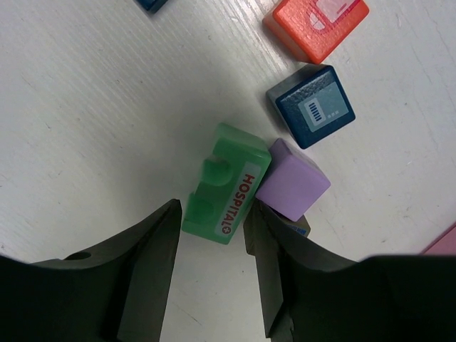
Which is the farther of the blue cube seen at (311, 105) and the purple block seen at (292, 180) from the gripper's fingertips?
The blue cube

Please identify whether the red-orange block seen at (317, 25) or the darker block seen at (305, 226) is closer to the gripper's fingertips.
The darker block

